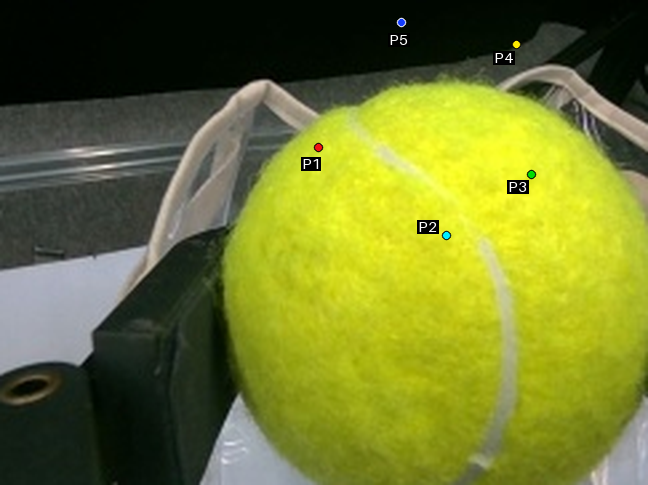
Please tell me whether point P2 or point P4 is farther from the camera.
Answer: Point P4.
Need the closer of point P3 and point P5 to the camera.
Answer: Point P3.
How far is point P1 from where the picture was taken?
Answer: Approx. 7.8cm.
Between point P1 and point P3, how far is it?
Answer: Approx. 2.8cm.
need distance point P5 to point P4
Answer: Approx. 32.9cm.
